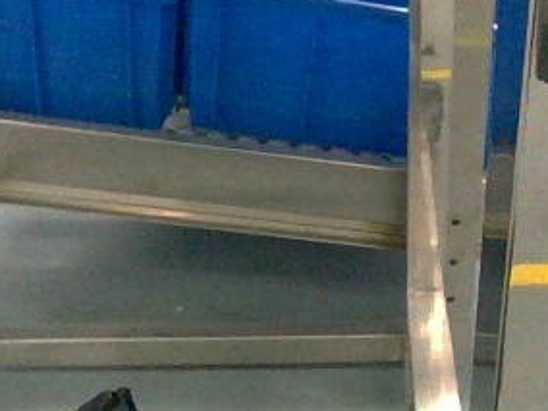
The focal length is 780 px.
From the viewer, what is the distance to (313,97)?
87.9 centimetres

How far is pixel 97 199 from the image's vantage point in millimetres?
905

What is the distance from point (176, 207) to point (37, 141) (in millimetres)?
162

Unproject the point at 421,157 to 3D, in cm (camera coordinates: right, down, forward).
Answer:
(13.8, -4.5, 70.7)

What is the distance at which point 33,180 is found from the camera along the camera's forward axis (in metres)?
0.899

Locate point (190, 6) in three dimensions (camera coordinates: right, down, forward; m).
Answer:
(-0.087, -0.211, 0.843)

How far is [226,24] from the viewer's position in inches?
33.20

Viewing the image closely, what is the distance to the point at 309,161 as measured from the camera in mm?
851

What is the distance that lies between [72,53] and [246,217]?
0.259m

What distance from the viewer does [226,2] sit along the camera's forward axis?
2.728ft

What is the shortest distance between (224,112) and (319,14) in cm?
15.9

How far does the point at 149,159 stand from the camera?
871mm

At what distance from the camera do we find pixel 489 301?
18.9cm

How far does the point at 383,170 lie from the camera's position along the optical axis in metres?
0.850

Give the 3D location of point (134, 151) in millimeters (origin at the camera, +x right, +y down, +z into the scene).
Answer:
(-150, -58, 866)
